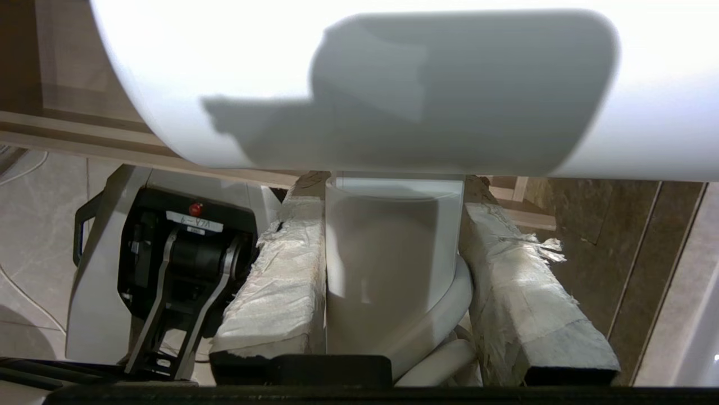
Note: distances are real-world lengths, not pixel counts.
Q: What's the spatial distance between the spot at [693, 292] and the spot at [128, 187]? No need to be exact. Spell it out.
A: nine hundred fifty-eight millimetres
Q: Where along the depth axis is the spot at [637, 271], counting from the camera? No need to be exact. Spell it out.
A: four hundred seventy-six millimetres
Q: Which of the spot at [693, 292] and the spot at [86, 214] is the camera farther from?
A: the spot at [86, 214]
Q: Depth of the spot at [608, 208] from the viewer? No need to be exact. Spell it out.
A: five hundred forty-three millimetres
